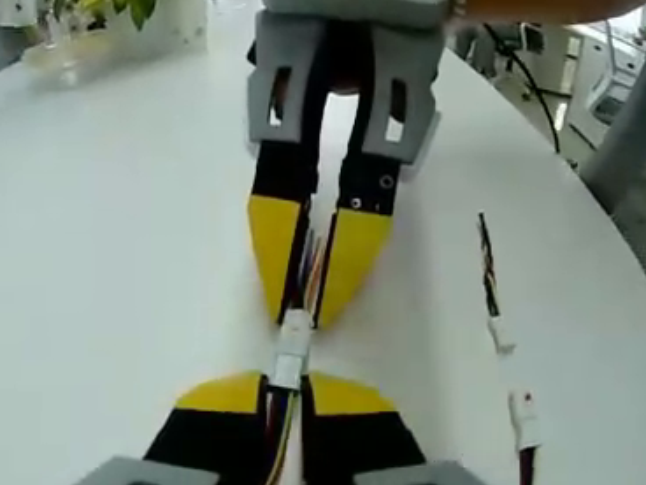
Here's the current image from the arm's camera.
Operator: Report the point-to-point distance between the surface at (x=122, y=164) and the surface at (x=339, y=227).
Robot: around 22.0 cm
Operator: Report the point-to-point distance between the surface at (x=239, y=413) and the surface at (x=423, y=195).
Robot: around 19.5 cm
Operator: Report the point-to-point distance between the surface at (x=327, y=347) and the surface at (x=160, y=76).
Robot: around 45.8 cm
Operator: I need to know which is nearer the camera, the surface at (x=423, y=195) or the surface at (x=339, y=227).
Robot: the surface at (x=339, y=227)
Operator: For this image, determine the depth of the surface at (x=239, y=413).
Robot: around 8.4 cm
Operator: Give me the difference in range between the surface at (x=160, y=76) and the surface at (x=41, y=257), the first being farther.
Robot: around 26.2 cm
